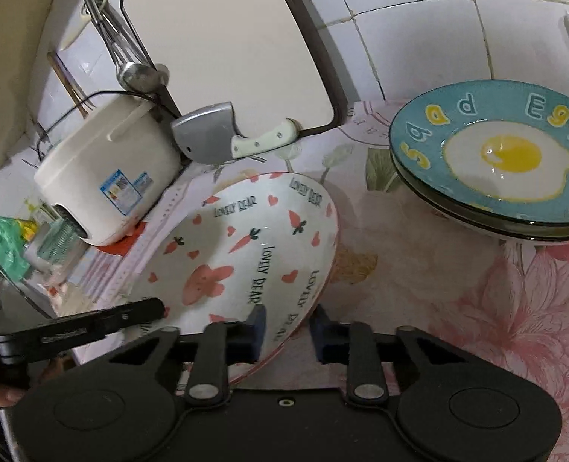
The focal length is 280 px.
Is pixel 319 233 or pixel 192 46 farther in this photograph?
pixel 192 46

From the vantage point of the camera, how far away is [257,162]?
350mm

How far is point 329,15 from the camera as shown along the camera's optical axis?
0.265 m

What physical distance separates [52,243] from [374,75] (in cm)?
71.4

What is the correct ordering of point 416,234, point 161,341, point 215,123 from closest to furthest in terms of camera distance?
point 161,341 < point 416,234 < point 215,123

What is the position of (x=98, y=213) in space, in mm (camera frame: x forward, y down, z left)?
(376, -32, 296)

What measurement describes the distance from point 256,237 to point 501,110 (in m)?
0.263

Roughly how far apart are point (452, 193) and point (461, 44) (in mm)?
226

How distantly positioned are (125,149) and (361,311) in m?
0.423

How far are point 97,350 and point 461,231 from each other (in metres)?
0.379

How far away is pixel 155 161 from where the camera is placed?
0.442 m

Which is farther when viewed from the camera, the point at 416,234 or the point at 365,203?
the point at 365,203

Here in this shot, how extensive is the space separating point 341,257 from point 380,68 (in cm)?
26.1

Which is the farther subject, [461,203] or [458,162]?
[458,162]

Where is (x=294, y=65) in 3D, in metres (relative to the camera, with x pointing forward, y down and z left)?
(0.292, -0.198, -0.012)

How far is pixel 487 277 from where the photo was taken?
127 mm

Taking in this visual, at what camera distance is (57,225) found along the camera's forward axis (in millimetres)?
514

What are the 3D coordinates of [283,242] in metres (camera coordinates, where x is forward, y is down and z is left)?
(0.220, 0.009, 0.000)

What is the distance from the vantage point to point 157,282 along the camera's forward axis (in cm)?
24.6

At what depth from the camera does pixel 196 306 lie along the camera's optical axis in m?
0.218

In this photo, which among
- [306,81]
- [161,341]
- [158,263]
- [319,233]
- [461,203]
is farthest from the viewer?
[306,81]

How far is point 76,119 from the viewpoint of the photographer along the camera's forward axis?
64.6 centimetres

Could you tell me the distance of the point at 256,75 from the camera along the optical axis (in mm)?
325
